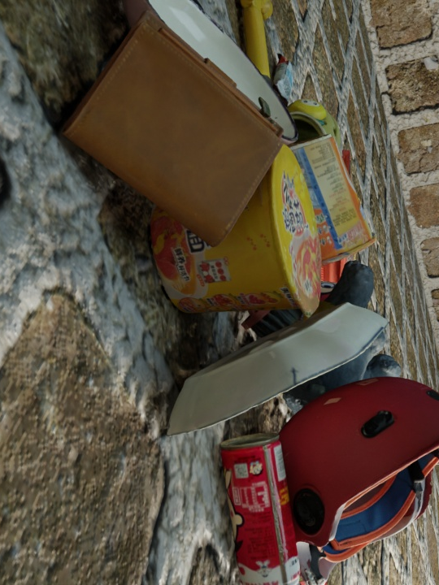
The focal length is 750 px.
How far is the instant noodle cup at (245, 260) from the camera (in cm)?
61.4
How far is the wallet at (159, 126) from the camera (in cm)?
51.2
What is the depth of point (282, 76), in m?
1.062
